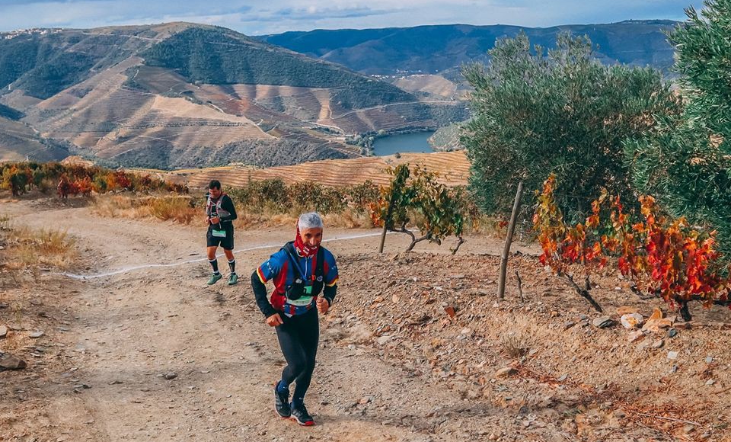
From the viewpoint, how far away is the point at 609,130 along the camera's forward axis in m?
14.4

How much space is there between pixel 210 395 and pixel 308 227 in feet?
8.49

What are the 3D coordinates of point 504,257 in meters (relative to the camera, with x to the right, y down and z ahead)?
(1.92, 0.51, 9.14)

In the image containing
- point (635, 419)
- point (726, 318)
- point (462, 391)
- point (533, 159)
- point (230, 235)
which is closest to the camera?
point (635, 419)

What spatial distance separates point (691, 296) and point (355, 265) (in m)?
6.34

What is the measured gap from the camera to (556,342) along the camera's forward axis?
25.4ft

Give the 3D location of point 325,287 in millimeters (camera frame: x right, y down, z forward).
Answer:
(-376, 625, 6153)

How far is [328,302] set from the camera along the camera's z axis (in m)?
6.06

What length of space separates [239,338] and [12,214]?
18.2 meters

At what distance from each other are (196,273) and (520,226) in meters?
8.04

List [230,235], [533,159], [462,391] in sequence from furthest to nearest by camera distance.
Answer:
[533,159] > [230,235] > [462,391]

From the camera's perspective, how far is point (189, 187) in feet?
125

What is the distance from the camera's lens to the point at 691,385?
6.42 meters

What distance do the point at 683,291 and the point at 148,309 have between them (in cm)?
793

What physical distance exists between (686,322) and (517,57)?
34.3 feet

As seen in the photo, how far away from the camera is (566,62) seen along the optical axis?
15735 mm

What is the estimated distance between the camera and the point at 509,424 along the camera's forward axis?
20.0 ft

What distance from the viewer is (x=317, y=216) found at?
5.85 meters

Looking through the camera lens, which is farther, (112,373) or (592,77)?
(592,77)

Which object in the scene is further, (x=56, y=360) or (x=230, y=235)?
(x=230, y=235)

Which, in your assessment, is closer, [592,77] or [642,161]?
[642,161]

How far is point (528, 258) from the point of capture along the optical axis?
1360 centimetres

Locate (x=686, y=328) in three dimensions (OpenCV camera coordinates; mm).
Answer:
(3567, 1199, 7424)
